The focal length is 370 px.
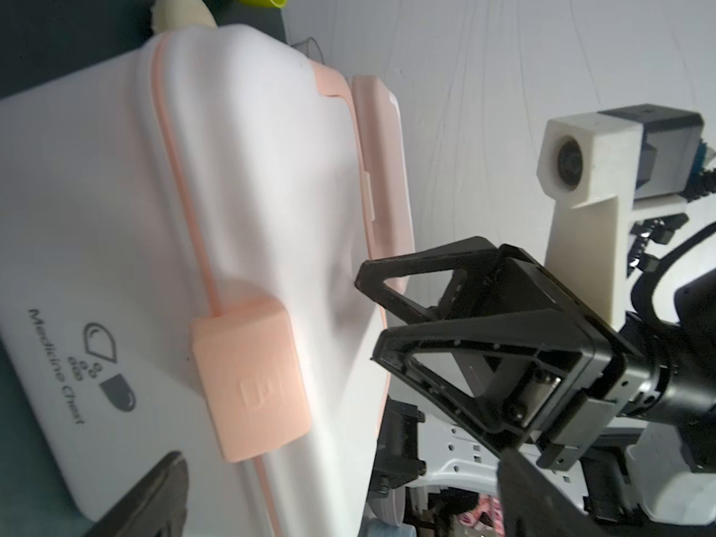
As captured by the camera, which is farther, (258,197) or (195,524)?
(195,524)

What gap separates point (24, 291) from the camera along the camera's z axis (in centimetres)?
14.7

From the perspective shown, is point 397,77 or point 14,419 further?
point 397,77

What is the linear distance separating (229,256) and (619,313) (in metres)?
0.17

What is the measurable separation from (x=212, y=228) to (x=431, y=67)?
20.90 inches

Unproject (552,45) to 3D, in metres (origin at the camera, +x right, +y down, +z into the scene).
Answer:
(0.261, -0.281, 0.513)

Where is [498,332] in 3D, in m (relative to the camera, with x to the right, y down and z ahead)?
(0.061, 0.026, 0.166)

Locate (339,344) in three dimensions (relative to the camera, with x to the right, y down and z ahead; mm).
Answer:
(-9, 34, 175)

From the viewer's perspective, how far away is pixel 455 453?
0.39 m

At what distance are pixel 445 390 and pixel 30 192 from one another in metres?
0.19

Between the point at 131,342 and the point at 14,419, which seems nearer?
the point at 131,342

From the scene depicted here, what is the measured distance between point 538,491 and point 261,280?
0.09 metres

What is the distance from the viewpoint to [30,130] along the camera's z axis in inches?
4.88

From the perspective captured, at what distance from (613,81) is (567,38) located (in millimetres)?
81

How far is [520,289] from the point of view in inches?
7.40

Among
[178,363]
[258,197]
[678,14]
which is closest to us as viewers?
[258,197]

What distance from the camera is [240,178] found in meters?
0.12

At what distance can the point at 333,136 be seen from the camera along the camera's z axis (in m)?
0.20

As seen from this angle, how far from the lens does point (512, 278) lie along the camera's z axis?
19.4 cm

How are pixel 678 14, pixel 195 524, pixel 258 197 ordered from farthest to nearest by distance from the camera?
pixel 678 14 > pixel 195 524 > pixel 258 197

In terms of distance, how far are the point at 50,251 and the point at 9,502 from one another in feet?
0.39

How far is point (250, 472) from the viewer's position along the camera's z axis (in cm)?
14.9

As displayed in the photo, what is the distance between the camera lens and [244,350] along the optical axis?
11.9cm
